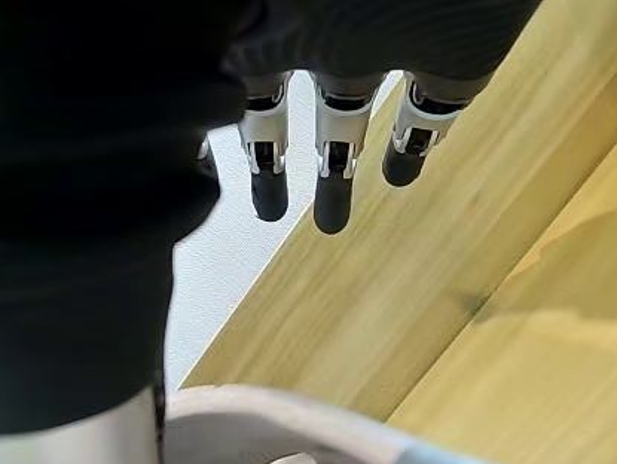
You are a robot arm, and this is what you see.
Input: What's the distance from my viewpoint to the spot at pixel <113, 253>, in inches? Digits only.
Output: 2
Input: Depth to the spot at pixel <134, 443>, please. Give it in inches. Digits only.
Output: 3
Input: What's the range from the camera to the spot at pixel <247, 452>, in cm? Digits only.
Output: 11
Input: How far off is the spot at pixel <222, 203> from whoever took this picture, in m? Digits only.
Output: 0.26
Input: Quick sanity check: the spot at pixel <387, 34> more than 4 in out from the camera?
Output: No
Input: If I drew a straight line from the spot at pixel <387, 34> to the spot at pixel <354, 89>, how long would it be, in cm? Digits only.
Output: 5
